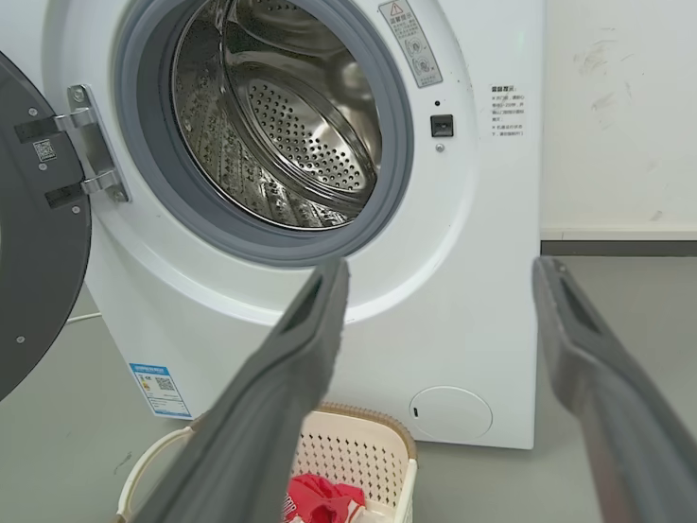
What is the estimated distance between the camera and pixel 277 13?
2.628ft

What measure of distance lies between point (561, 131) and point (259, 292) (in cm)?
71.8

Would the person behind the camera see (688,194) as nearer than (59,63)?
No

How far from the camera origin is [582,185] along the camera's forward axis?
0.98 metres

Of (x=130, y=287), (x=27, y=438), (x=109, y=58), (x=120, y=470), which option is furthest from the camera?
(x=27, y=438)

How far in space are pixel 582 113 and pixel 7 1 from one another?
926 millimetres

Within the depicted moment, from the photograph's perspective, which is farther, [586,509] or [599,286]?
[599,286]

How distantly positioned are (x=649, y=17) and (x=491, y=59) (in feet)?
2.17

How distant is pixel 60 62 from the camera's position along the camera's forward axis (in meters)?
0.56

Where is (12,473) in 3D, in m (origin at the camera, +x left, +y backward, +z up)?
(0.535, -0.838, -0.340)

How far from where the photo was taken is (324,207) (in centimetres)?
90.8

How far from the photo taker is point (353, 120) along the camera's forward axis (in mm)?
885

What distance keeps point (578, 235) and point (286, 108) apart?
707 millimetres

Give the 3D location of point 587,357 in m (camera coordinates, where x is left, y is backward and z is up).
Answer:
(-0.041, -0.076, -0.017)

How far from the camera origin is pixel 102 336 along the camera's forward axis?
45.11 inches

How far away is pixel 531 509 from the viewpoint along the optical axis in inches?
23.22

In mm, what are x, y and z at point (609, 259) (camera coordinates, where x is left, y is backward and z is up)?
(-618, -1031, 3)

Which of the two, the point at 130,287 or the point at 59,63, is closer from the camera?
the point at 59,63

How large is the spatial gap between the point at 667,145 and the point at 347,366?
2.653 feet

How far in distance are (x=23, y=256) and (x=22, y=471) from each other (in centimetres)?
48.3

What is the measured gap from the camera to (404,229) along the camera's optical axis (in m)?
0.53

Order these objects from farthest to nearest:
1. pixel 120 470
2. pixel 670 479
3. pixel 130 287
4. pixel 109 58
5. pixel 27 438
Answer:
pixel 27 438, pixel 120 470, pixel 130 287, pixel 109 58, pixel 670 479

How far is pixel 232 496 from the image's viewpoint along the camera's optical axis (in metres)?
0.07
